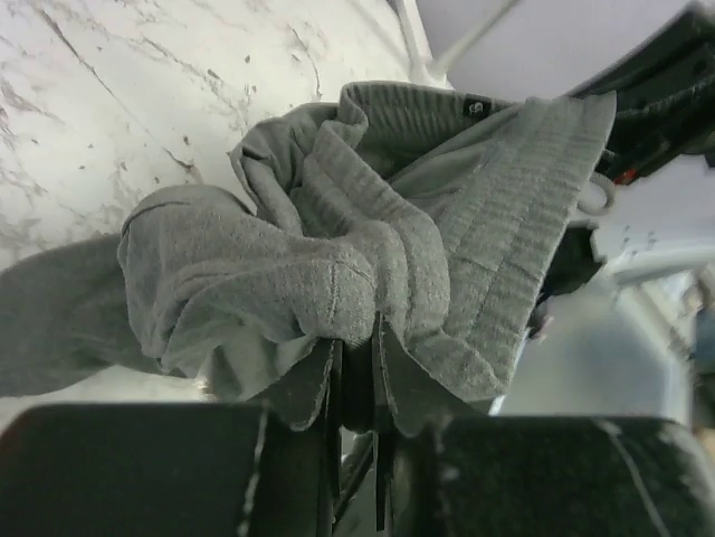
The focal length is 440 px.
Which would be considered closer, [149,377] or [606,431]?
[606,431]

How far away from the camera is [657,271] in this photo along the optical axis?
0.541 m

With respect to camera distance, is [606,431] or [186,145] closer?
[606,431]

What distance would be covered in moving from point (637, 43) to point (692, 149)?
485mm

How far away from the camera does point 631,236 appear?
21.43 inches

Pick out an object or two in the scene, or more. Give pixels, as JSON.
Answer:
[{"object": "shorts", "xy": [369, 224]}]

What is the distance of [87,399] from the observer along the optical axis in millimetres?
324

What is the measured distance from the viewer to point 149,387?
350 mm

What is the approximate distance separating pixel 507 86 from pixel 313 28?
367 mm

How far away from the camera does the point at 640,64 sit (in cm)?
27.2

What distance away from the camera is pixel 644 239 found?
0.536 m

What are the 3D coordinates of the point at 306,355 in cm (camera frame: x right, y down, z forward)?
(-1.4, 2.0, 10.6)

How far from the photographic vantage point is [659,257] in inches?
20.72

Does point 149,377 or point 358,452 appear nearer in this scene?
point 149,377

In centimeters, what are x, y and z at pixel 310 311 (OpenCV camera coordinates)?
(-1.5, 1.2, 12.5)

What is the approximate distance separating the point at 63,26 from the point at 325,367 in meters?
0.481

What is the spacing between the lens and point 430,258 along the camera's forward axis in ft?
0.549

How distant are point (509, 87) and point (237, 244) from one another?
29.71 inches
